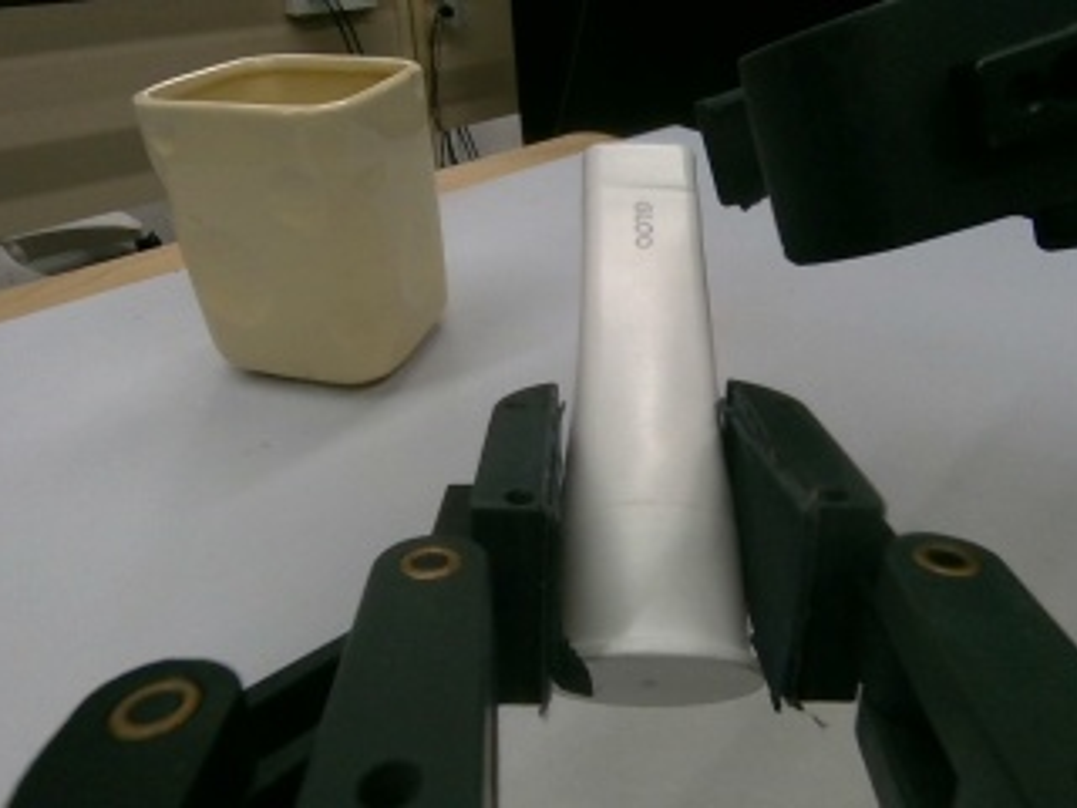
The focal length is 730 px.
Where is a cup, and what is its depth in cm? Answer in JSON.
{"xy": [284, 136], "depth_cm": 23.0}
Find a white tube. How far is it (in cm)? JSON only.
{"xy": [657, 624], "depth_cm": 7.5}
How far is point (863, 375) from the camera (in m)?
0.299
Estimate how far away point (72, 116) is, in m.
1.180
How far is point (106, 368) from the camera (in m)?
0.311
